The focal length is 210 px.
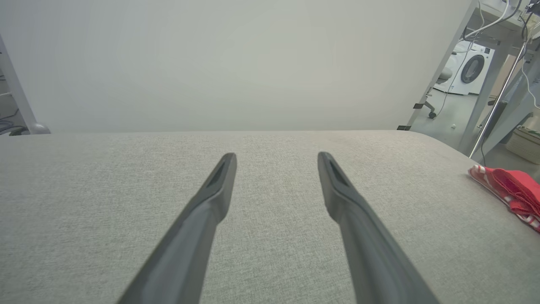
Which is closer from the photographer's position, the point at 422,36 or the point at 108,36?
the point at 108,36

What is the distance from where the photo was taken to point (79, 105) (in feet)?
1.689

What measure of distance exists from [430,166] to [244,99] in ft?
1.537

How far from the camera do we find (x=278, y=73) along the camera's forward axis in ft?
1.877

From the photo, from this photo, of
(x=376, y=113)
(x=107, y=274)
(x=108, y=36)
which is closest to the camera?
(x=107, y=274)

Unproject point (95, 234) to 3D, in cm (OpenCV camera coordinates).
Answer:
(-16.0, 8.2, 18.3)

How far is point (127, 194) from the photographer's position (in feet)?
0.739

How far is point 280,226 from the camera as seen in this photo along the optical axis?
0.220m

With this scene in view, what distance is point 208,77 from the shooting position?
21.35 inches

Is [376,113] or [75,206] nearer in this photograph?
[75,206]

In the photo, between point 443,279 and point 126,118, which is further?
point 126,118

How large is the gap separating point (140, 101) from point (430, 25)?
0.844 m

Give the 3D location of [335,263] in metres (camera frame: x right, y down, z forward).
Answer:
(0.064, 0.114, 0.196)

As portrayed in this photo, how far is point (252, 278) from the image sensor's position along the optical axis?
0.173 metres

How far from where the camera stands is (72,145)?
29.0 centimetres

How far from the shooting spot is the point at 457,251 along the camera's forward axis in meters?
0.230

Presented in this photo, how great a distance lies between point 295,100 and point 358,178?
37.1 cm

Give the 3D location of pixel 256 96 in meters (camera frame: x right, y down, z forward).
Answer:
(-0.036, -0.142, 0.598)

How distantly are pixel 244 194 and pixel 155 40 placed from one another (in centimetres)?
44.2

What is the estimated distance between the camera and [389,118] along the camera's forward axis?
74.8cm

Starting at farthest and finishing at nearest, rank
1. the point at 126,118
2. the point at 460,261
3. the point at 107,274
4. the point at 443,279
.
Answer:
the point at 126,118 → the point at 460,261 → the point at 443,279 → the point at 107,274

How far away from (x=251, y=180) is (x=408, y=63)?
658 millimetres

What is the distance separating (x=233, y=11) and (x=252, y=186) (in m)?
0.419
